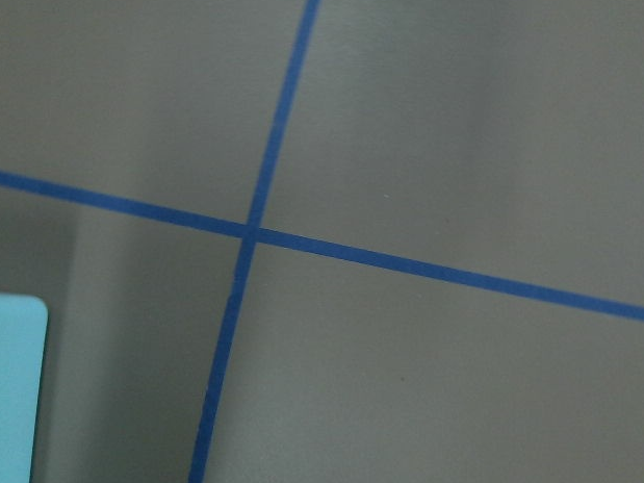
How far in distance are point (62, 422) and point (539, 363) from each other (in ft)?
1.100

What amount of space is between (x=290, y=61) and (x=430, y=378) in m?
0.247

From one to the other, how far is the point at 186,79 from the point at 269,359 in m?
0.209

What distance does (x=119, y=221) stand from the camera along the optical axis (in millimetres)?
340

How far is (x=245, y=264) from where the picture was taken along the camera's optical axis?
0.340 m

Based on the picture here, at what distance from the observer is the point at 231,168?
1.126ft

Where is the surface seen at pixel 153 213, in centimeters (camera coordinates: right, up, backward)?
(-11.9, 1.9, -34.0)

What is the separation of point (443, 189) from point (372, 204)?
52 millimetres

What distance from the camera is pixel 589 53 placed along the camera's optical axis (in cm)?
35.1

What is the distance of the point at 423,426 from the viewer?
1.098ft

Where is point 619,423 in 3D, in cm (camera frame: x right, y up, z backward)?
(21.0, -12.8, -33.6)

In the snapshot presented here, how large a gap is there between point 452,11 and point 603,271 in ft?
0.716

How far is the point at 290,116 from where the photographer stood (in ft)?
1.135

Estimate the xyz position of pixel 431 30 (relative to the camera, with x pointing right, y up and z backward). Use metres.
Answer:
(0.080, 0.154, -0.350)

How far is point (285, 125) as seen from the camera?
0.345 metres

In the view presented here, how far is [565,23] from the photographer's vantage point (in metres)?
0.352

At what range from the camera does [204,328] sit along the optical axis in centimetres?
33.7

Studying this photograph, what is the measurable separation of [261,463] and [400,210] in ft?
0.660
